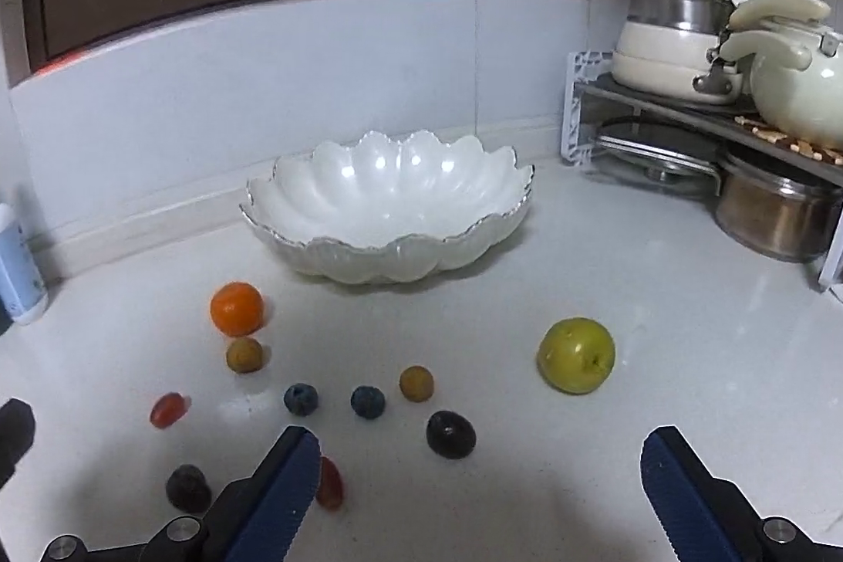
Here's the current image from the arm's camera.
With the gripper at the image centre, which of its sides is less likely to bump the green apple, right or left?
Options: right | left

left

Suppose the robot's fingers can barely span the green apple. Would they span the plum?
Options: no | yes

yes

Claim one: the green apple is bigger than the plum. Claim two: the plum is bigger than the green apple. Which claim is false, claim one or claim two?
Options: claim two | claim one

claim two

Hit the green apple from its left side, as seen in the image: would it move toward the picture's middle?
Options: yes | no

no

